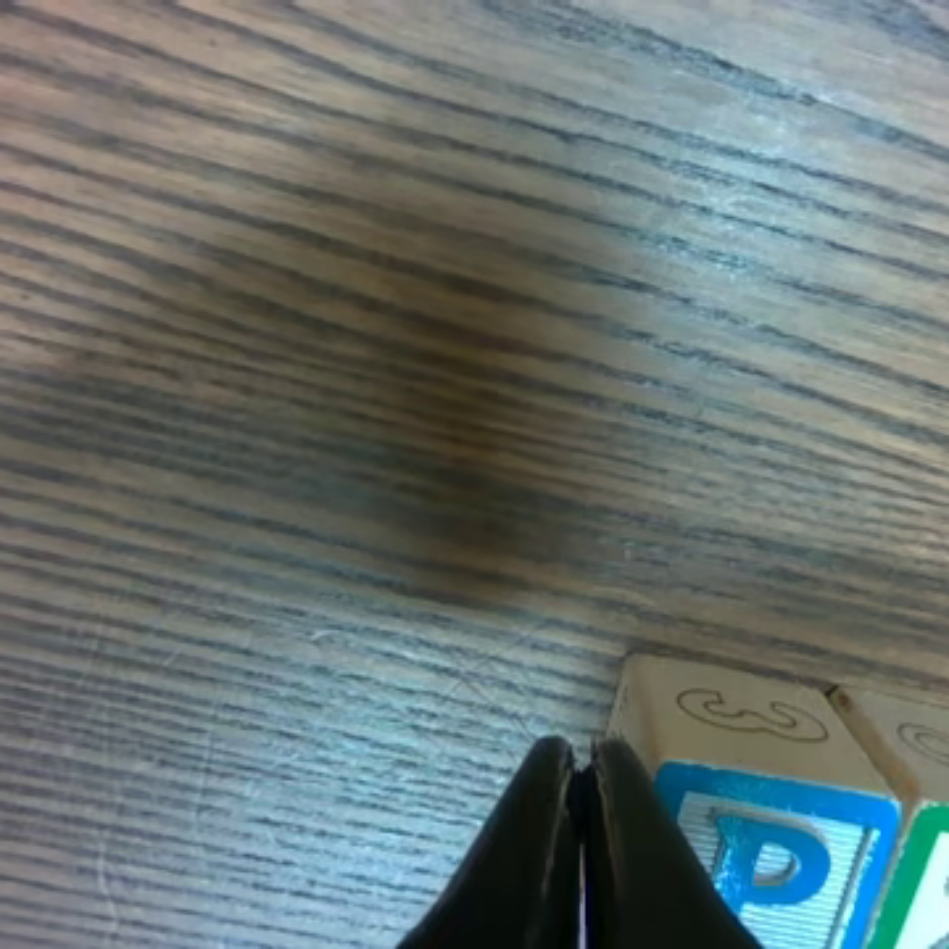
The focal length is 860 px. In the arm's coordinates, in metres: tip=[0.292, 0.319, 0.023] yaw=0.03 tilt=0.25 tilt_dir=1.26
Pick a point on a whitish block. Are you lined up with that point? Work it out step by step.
Whitish block: at (771, 781)
Going straight down, the gripper lands at: (559, 672)
Gap right in the picture ≈ 0.022 m
Gap up in the picture ≈ 0.001 m
Picture right, in the arm's axes = (cos(yaw), sin(yaw)) = (cos(0.03), sin(0.03)) = (1.000, 0.030)
Picture up, in the arm's axes = (-sin(yaw), cos(yaw)) = (-0.030, 1.000)
Move = gap right × picture right + gap up × picture up = 0.022 × (1.000, 0.030) + 0.001 × (-0.030, 1.000) = (0.022, 0.002) m
Target = tip + move = (0.292, 0.319) + (0.022, 0.002) = (0.314, 0.321) m
Distance to move = √(0.022² + 0.002²) = 0.022 m
Lined up (within 0.02 m)? 0.022 ≥ 0.02, so no
